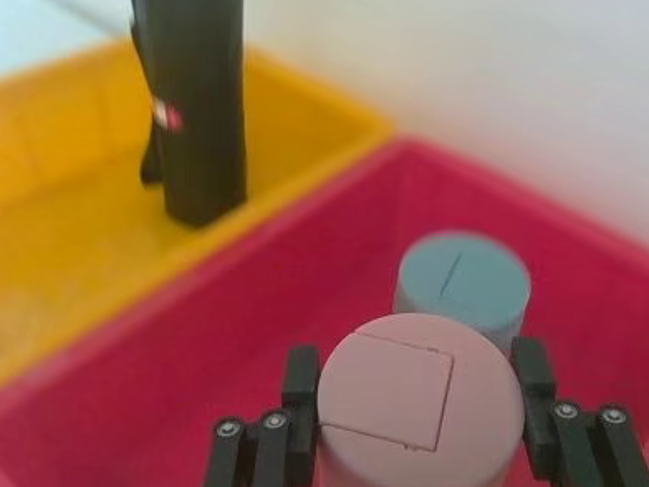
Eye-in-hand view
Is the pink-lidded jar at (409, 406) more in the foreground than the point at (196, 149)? Yes.
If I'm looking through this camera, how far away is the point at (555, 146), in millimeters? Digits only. 323
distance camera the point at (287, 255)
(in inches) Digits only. 11.2
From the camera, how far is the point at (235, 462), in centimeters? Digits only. 14.3
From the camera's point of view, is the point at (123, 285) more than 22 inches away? No.
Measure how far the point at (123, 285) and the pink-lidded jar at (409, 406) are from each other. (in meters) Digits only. 0.136
